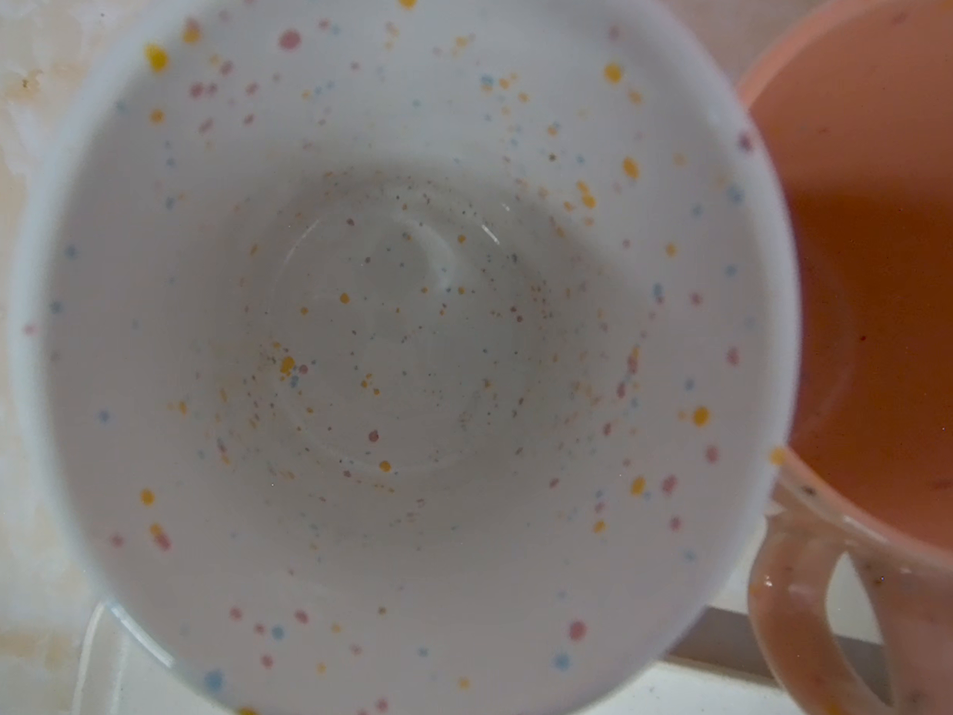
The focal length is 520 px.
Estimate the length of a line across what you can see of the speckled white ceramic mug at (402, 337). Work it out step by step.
Physical size ≈ 8.7 cm
Opposite edges: (11, 337), (797, 337)
Apparent size = 797 − 11 = 786 px
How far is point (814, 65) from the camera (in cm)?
8.9
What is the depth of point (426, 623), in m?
0.076
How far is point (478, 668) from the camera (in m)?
0.066
